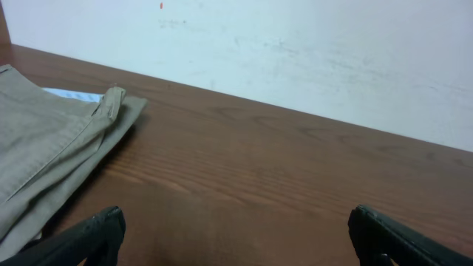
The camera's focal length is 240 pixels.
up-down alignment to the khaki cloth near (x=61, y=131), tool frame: 5 centimetres down.
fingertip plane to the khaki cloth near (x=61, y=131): 17 centimetres.
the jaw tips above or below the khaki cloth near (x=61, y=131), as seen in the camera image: Below.
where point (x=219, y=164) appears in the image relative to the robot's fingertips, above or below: Above.
